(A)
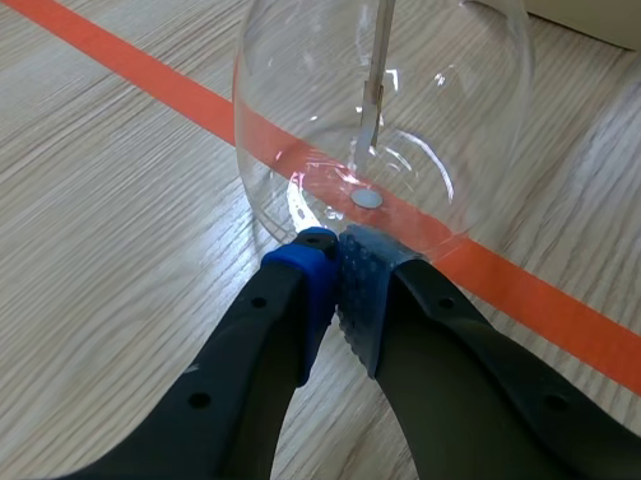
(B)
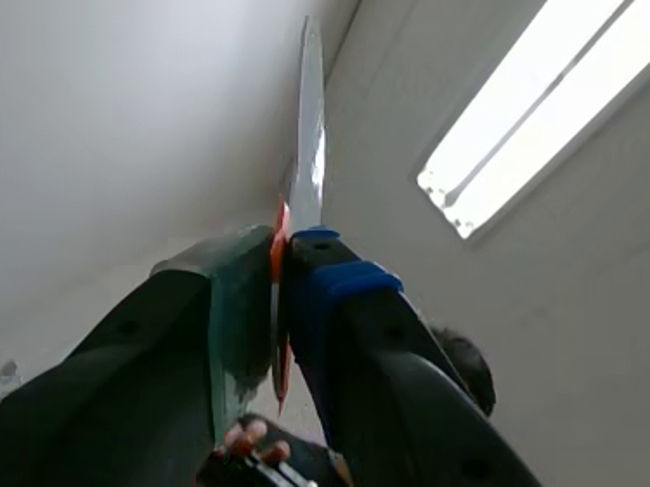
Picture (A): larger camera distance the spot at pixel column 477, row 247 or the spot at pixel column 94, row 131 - the spot at pixel column 94, row 131
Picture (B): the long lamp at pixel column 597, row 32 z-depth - 1404 mm
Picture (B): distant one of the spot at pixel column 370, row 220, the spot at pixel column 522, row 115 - the spot at pixel column 370, row 220
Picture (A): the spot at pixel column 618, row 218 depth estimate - 197 mm
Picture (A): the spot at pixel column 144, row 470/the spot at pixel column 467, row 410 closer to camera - the spot at pixel column 144, row 470
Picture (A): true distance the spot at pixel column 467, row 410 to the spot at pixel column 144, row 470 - 57 mm
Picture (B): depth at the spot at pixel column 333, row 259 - 112 mm
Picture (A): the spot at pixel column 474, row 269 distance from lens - 184 mm
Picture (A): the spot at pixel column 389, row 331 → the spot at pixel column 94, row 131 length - 171 mm
